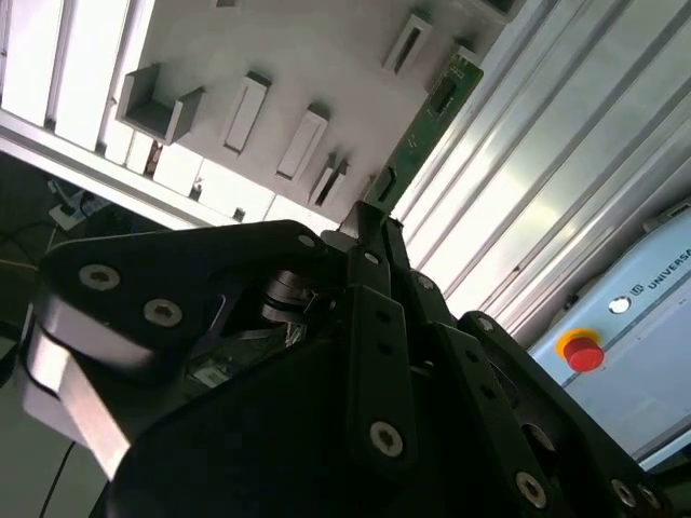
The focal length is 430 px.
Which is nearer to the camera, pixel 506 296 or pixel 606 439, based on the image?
pixel 606 439

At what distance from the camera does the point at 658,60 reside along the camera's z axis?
0.290m

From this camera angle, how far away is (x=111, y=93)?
31.7 cm

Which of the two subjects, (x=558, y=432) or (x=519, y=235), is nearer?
(x=558, y=432)

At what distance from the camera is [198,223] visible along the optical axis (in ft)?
1.219

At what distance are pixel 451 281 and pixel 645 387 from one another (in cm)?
21.8

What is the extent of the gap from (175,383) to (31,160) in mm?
368

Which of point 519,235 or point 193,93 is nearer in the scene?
point 193,93

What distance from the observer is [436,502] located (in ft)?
0.215

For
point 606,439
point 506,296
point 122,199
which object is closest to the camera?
point 606,439

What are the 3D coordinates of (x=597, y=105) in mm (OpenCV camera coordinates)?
(184, -110, 306)

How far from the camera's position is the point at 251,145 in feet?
1.059

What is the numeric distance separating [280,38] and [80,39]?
14.3 centimetres

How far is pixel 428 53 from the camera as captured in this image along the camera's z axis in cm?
28.6

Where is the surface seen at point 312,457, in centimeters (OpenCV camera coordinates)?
(-0.5, 3.0, 6.3)

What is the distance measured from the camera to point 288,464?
0.199ft

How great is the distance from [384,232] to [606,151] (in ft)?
0.867

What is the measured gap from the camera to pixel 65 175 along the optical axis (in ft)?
1.150

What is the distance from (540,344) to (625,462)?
0.316m

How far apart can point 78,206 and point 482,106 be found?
1.302 meters

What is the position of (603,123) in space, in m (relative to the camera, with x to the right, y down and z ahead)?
(0.192, -0.099, 0.313)

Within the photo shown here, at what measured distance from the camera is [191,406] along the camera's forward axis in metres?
0.062

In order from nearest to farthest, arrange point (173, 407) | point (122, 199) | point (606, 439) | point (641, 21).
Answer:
point (173, 407), point (606, 439), point (641, 21), point (122, 199)
